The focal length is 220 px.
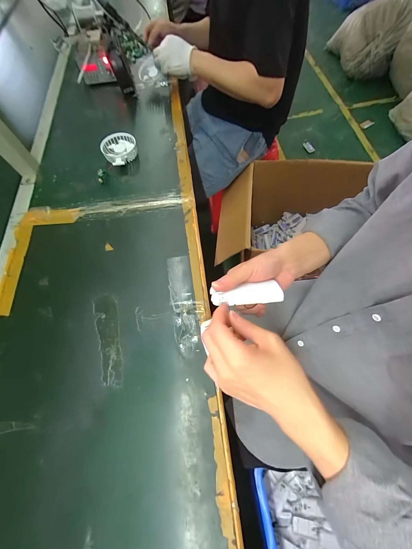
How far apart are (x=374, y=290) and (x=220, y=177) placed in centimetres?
70.8

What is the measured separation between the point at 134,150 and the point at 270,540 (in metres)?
0.970

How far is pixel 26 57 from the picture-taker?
2.934 feet

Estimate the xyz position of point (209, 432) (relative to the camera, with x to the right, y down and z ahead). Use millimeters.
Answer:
(6, 240, 335)

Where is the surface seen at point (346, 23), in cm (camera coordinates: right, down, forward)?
(111.4, -199.4, 174.9)

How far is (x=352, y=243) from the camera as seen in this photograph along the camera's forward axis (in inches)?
12.27

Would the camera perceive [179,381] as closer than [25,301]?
Yes

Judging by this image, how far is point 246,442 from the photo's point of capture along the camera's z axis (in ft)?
1.359

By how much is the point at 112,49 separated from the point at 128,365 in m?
0.800

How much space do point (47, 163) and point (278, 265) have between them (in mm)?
626

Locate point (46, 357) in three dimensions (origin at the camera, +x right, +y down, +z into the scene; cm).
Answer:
(-27.3, 14.2, 37.6)

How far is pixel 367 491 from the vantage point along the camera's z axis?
0.197m

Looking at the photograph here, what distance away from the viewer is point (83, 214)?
50.6 cm

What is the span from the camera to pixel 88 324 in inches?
15.82

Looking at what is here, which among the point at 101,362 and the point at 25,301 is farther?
the point at 25,301

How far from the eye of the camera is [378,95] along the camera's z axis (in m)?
1.688

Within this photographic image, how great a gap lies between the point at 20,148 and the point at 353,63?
240.3cm

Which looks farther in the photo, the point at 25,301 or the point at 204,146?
the point at 204,146

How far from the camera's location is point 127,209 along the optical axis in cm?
50.7

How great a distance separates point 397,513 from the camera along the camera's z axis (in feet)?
0.627

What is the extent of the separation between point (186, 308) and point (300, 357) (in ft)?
0.761

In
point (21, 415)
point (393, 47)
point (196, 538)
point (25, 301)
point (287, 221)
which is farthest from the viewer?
point (393, 47)

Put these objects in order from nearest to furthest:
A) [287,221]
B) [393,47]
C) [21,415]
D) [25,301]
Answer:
[21,415]
[25,301]
[287,221]
[393,47]
